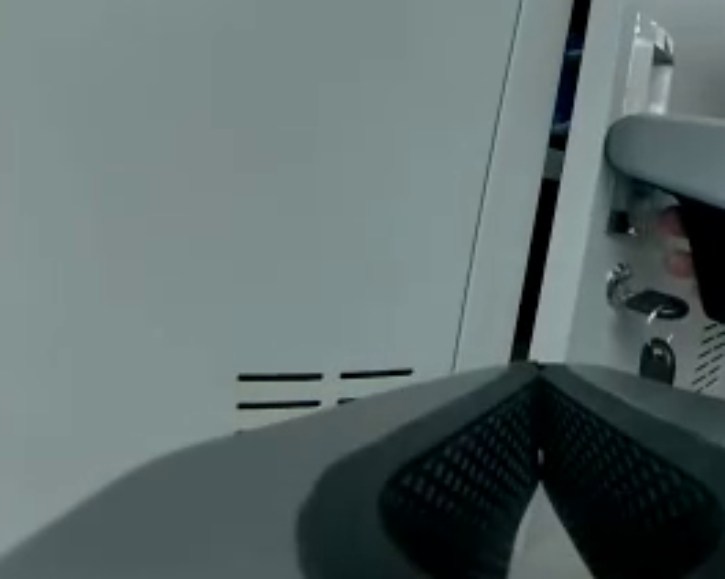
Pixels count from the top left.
Could you estimate how far pixel (429, 127) is from the camera? -> around 15 centimetres
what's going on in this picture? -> a gripper is in front of light grey metal cabinet or locker doors, with keys hanging from a lock and part of a second gripper at the right.
Can you estimate how far pixel (432, 86) is from the point @ (210, 75)? -> around 8 centimetres
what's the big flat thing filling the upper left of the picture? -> a light grey cabinet or locker panel
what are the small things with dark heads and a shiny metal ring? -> keys
Is the point @ (210, 75) farther from the camera than pixel (234, 352)? Return a boolean. -> false
